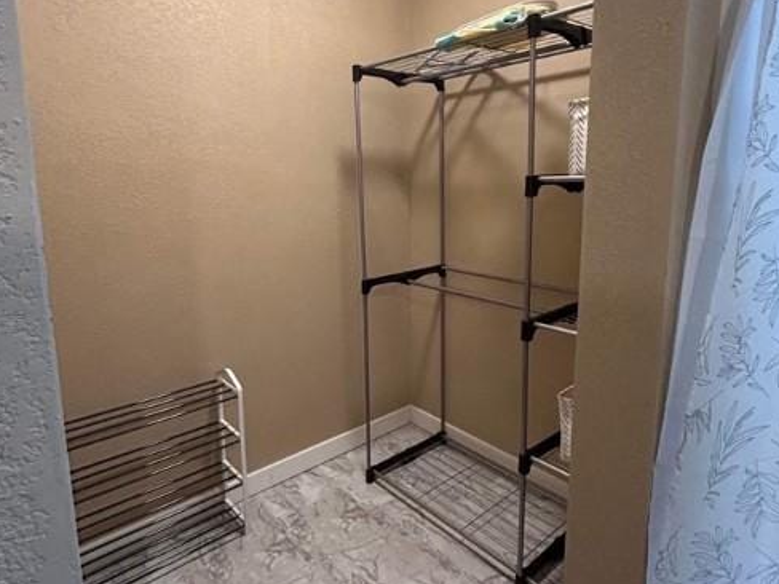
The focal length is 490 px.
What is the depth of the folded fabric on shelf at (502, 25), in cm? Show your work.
Edges: (437, 50), (554, 2)
True span ≈ 34.7 cm
Span in the image = √((554 - 437)² + (50 - 2)²) = 126 px
Distance = focal length · true span / span in the image = 490 · 34.7 / 126 = 134.9 cm
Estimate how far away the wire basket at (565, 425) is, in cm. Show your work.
Edges: (566, 387), (566, 464)
True span ≈ 21.8 cm
Span in the image = 464 - 387 = 77 px
Distance = focal length · true span / span in the image = 490 · 21.8 / 77 = 138.7 cm
